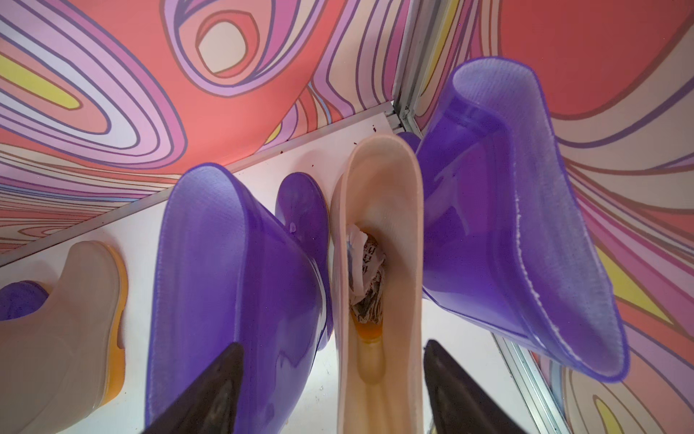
Q1. Using the camera on my hand, how far up or down is the beige rubber boot at (61, 354) from where I point, in inches? Answer in a sentence.
A1. In the wrist camera image, the vertical offset of the beige rubber boot at (61, 354) from the gripper's pointing line is 8.2 inches down.

Q2. Could you work out how far sideways the hand must move to line up with the beige rubber boot at (61, 354), in inches? Answer in a sentence.
A2. Seen from the wrist camera, the beige rubber boot at (61, 354) is offset from the fingertips by 14.3 inches left.

Q3. how far forward must the claw go to be level with the beige rubber boot at (61, 354)
Use inches. Answer in a sentence.
A3. The gripper's remaining advance to be level with the beige rubber boot at (61, 354) is 5.7 inches.

